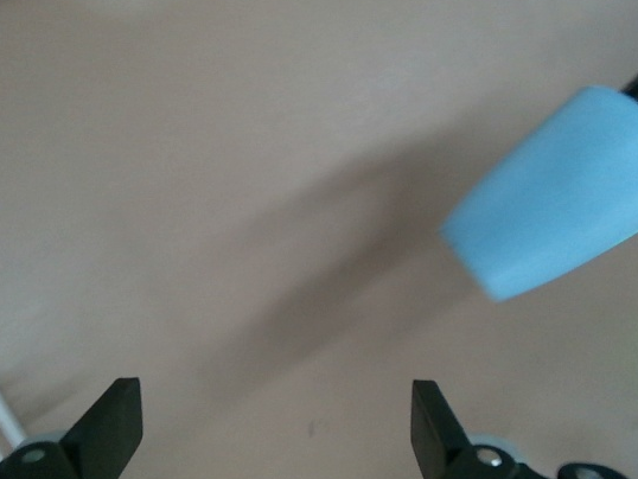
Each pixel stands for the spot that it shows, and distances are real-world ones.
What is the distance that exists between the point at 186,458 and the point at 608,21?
862mm

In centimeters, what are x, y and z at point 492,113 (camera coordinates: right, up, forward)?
(24.7, 18.0, 65.7)

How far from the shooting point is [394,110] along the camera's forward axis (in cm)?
62.8

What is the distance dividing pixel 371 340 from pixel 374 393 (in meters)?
0.071

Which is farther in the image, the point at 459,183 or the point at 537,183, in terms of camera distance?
the point at 459,183

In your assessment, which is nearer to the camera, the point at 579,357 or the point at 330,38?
the point at 330,38

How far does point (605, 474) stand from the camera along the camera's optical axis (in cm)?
9.8

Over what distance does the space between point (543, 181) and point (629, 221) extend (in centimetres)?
4.4

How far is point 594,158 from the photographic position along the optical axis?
23.0 centimetres

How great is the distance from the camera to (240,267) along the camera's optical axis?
587 mm

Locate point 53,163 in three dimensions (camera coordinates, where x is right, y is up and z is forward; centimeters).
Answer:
(-32.1, 9.3, 54.1)

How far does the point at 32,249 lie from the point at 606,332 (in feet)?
2.620

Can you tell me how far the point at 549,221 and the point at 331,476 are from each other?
1.652 ft

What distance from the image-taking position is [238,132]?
58.6cm

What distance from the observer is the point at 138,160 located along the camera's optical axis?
0.561m

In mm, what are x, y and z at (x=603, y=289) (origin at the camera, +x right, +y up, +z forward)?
(423, -75, 694)

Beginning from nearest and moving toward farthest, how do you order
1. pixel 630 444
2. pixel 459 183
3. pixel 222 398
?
pixel 222 398
pixel 459 183
pixel 630 444

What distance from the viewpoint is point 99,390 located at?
1.816ft

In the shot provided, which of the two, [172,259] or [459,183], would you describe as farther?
[459,183]

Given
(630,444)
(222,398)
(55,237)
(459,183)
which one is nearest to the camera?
(55,237)

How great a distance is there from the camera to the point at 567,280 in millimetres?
683

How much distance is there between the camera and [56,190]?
1.779 ft

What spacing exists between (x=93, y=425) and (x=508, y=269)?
0.713 feet
